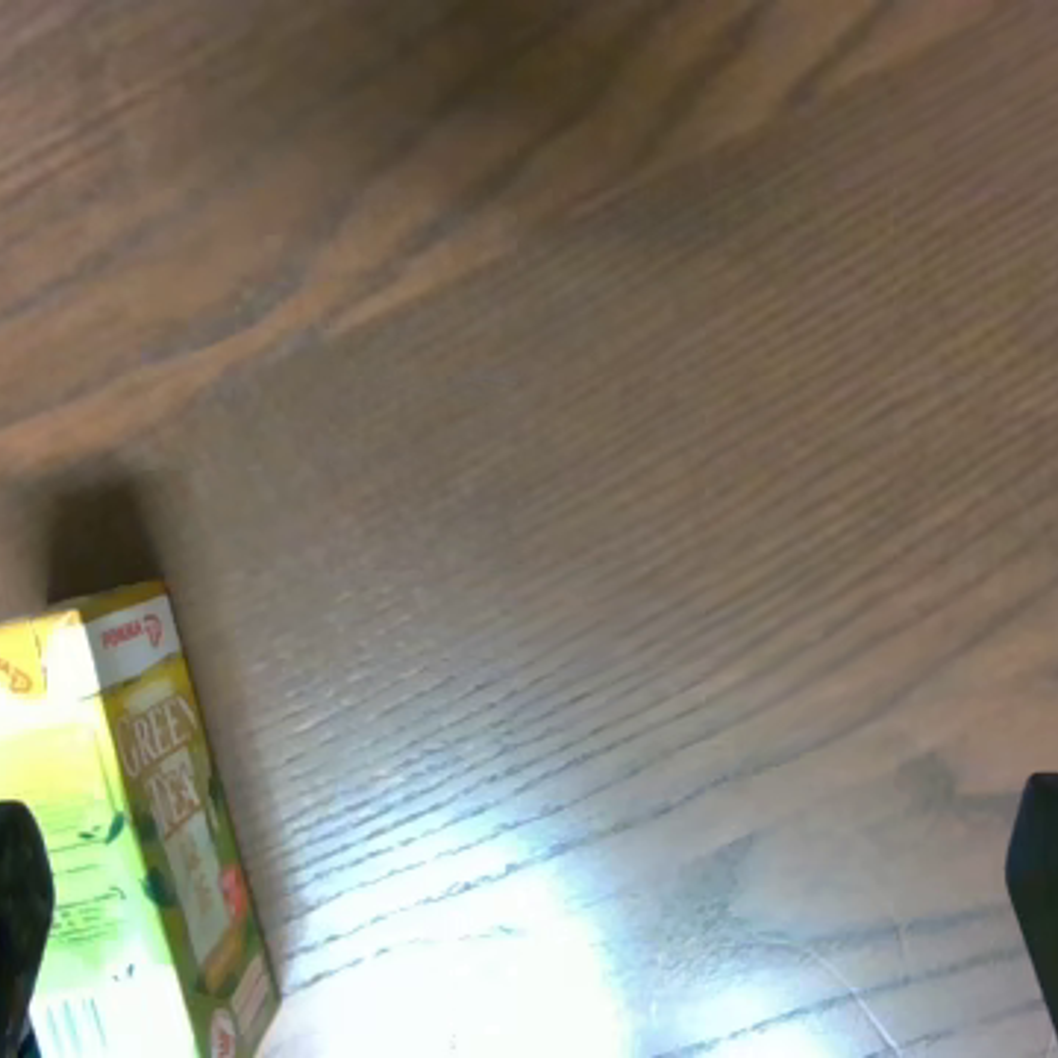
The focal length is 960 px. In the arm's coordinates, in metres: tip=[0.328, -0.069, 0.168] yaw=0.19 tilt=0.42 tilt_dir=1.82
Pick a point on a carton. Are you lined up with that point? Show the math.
Carton: at (63, 686)
Spot straight below the gripper: (526, 642)
Error right in the picture ~ -0.108 m
Error up in the picture ~ -0.004 m
Picture right, in the arm's axes = (cos(yaw), sin(yaw)) = (cos(0.19), sin(0.19)) = (0.982, 0.189)
Picture up, in the arm's axes = (-sin(yaw), cos(yaw)) = (-0.189, 0.982)
Move = error right * picture right + error up * picture up = -0.108 * (0.982, 0.189) + (-0.004) * (-0.189, 0.982) = (-0.105, -0.024) m
New position = tip + move = (0.328, -0.069) + (-0.105, -0.024) = (0.223, -0.093) m
Distance to move = sqrt((-0.105)**2 + (-0.024)**2) = 0.108 m
Lined up (within 0.02 m)? 0.108 >= 0.02, so no
